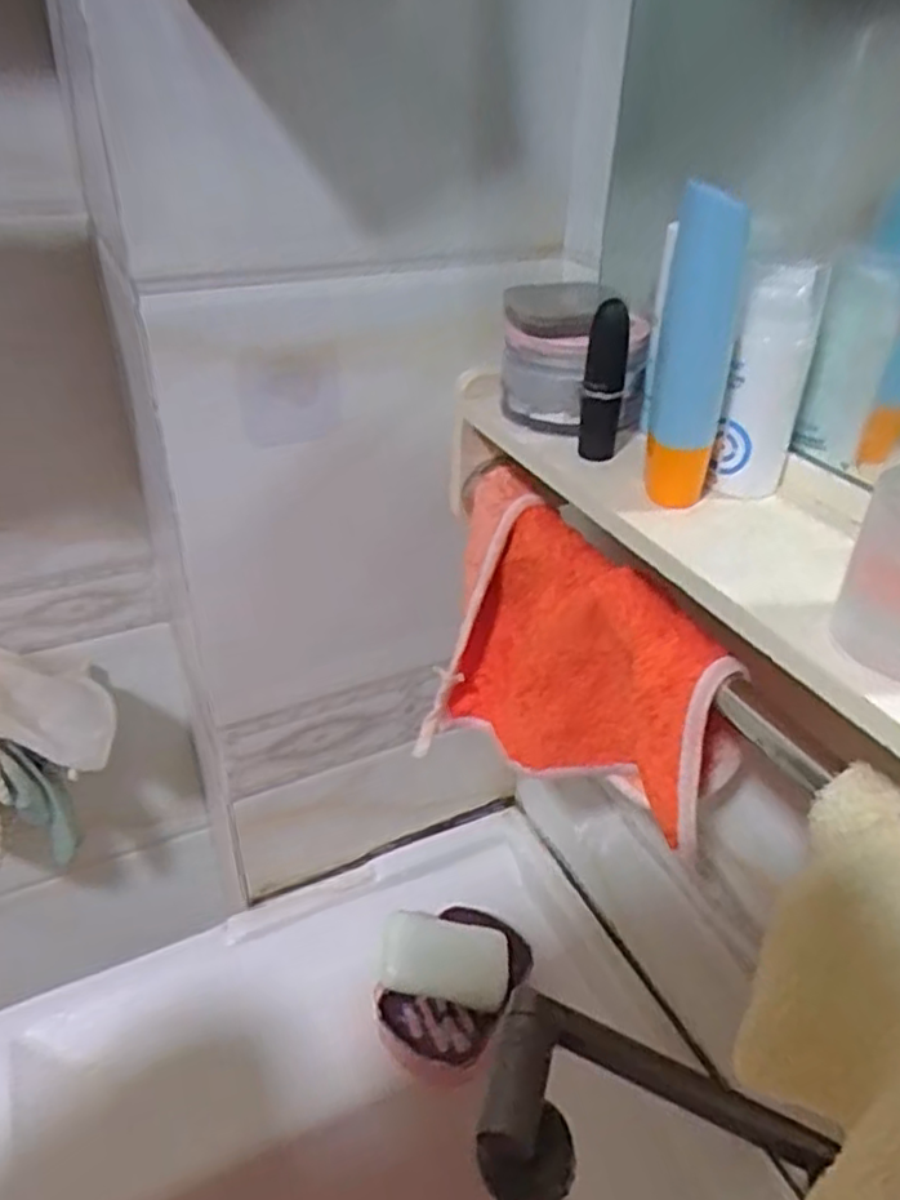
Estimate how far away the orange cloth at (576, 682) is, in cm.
46.8
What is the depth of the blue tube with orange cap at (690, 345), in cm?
34.8
